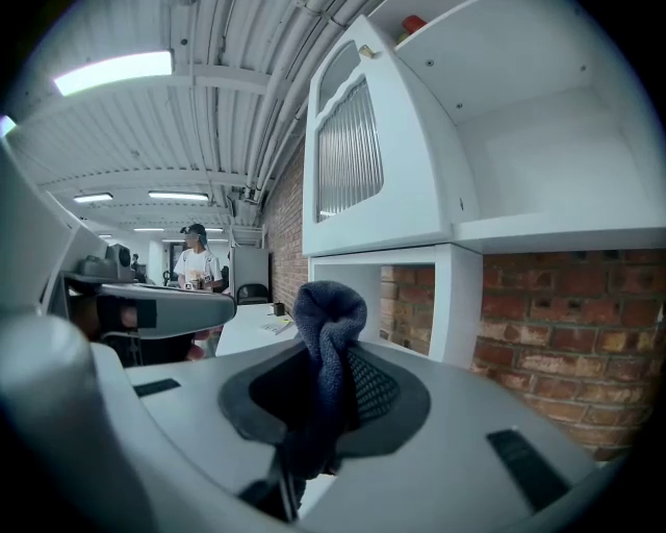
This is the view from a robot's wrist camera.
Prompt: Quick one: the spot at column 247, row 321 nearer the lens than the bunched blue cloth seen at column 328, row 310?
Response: no

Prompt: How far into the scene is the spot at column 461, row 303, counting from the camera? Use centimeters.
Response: 13.3 centimeters

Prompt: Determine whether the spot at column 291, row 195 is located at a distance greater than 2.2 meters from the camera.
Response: no

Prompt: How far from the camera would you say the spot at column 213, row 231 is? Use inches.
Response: 132.4 inches

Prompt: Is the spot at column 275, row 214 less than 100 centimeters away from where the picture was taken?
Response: no

